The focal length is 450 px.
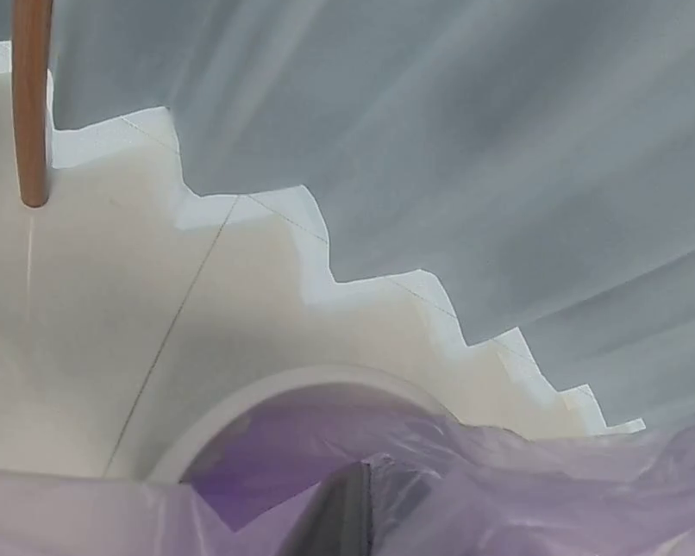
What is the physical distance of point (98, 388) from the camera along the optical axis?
14.79 inches

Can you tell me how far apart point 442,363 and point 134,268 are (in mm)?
425

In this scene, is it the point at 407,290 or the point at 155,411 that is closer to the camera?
the point at 155,411

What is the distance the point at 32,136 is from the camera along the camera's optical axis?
311 mm

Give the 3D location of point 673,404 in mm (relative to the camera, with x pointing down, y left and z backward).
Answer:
(230, -561, -653)

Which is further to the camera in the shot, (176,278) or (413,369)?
(413,369)

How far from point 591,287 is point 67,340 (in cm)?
55.2

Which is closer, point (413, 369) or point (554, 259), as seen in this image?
point (554, 259)

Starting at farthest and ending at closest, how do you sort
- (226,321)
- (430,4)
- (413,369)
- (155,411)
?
1. (413,369)
2. (226,321)
3. (155,411)
4. (430,4)

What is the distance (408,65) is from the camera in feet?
1.30

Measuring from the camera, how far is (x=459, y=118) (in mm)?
381

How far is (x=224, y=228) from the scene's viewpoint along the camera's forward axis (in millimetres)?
522

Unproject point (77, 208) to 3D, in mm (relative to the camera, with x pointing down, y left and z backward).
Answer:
(-70, 287, -426)

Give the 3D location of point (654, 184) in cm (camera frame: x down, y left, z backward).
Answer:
(-9.3, -32.0, -39.8)

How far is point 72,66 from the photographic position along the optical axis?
34.6 centimetres

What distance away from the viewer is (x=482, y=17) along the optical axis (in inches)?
13.52

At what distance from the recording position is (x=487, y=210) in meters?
0.51

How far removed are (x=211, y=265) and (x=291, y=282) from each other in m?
0.10

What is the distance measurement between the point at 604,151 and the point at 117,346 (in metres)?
0.53

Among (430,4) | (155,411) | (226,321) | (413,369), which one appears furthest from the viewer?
(413,369)

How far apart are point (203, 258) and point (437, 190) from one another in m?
0.27

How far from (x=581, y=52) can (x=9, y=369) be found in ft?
1.76

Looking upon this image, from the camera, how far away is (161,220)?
478mm
